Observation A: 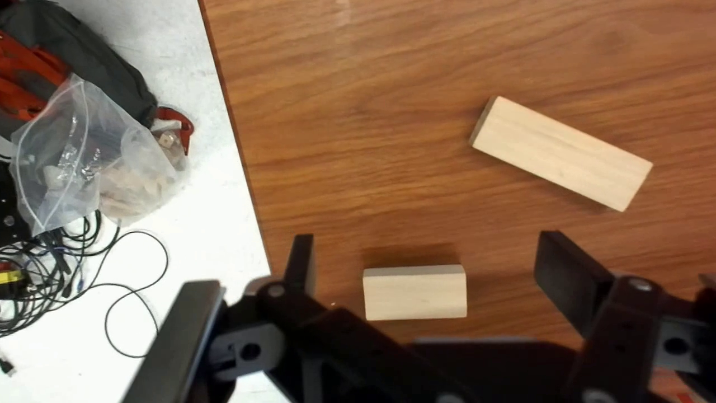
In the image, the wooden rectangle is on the right.
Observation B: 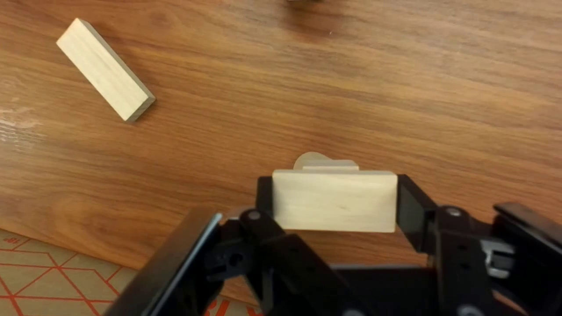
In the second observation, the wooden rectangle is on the left.
